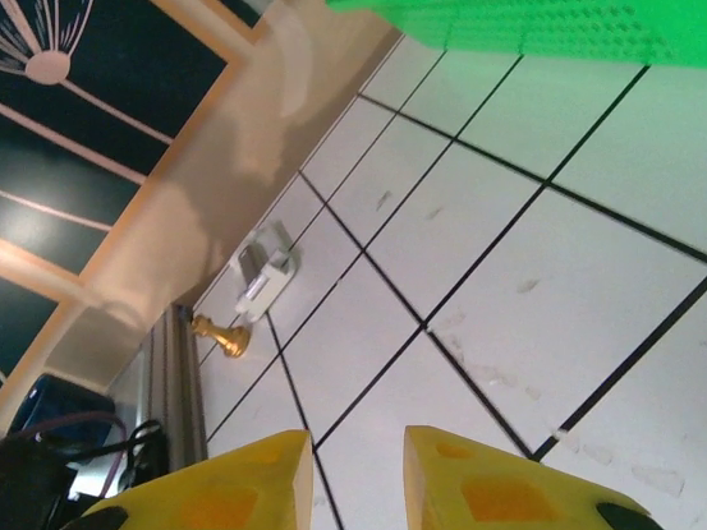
Query: camera to the spot at [496, 409] distance pls
Result: Around 22.2 cm.
Query: For the spot at [614, 368] and the spot at [214, 22], which is farther from the camera?
Result: It's the spot at [214, 22].
Query: Is the separation between the spot at [77, 171] and the camera under 20 cm?
Result: No
Query: Need depth of the spot at [217, 494] from the camera.
Result: It's about 7.1 cm away.
Query: The spot at [361, 72] — depth?
Result: It's roughly 56.7 cm from the lens.
Query: Where along the depth axis is the spot at [22, 91], counting from the camera?
Result: 49.4 cm from the camera.
